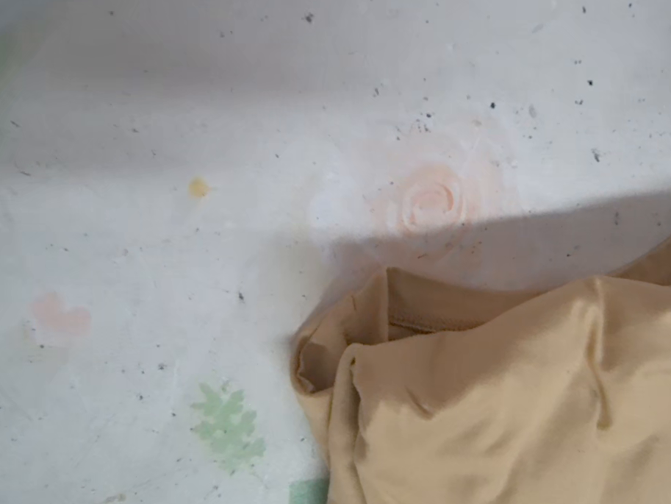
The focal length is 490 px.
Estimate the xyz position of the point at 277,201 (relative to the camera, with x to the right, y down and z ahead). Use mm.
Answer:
(-19, -17, 192)

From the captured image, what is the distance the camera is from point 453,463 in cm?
16.3

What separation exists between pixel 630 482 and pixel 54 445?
226mm

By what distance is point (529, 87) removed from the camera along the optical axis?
0.21m

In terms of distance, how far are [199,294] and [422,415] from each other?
3.54 inches

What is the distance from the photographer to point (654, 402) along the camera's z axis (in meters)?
0.19

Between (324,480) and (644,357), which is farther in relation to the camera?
(324,480)

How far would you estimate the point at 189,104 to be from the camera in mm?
185

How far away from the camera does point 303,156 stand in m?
0.19

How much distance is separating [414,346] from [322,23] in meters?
0.12

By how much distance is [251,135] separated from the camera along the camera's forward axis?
18.9cm

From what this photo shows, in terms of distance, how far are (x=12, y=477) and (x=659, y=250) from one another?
0.28 meters

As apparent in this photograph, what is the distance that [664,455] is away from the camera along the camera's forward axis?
0.20 metres

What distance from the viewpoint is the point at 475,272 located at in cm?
21.0

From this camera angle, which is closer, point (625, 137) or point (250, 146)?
point (250, 146)

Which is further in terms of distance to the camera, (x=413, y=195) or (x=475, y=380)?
(x=413, y=195)

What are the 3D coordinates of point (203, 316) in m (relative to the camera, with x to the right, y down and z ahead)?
(-0.046, 0.022, 0.191)

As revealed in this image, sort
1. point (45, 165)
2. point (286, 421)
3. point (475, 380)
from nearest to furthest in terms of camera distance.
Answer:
point (475, 380)
point (45, 165)
point (286, 421)

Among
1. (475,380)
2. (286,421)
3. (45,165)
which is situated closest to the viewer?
(475,380)

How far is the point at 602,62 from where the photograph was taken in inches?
8.34

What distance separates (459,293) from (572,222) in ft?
0.21

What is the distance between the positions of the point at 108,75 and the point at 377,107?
8.9cm

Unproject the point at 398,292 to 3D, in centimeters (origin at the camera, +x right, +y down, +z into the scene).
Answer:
(2.7, 1.6, 20.3)
